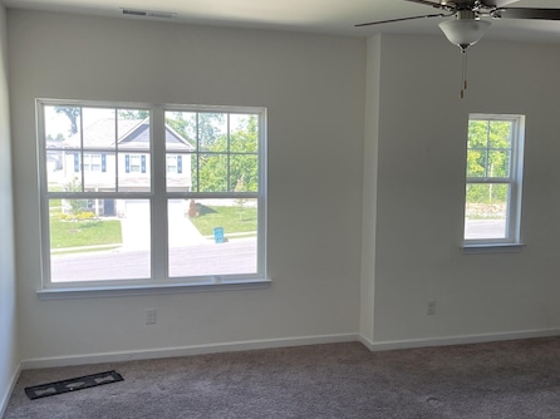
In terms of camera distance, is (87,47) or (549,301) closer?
(87,47)

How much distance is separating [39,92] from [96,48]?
52 centimetres

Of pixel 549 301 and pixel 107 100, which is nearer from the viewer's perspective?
pixel 107 100

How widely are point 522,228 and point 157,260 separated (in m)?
3.23

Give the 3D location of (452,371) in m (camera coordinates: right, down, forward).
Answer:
(1.32, 1.25, 4.01)

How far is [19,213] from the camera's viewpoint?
4.02 m

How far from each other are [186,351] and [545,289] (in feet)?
10.8

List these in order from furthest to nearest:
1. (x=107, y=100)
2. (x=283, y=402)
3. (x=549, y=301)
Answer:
(x=549, y=301), (x=107, y=100), (x=283, y=402)

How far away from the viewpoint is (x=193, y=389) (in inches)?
146

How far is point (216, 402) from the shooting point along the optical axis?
3515 mm

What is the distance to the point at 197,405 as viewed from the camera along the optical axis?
3.47m

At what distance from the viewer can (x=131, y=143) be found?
4272 millimetres

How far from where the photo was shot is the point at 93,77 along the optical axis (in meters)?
4.08

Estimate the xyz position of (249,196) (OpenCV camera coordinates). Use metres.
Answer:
(-0.25, -0.11, 4.52)

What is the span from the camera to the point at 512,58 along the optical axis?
15.2 feet

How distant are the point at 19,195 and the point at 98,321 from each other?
1109 mm

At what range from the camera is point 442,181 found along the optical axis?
4.54 meters

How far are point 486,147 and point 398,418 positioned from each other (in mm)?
2631

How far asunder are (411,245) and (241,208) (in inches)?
58.0

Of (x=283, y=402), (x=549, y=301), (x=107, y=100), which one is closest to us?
(x=283, y=402)

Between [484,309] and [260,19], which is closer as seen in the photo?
[260,19]

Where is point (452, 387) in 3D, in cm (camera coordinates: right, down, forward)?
(123, 127, 373)

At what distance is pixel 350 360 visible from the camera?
4.26 metres
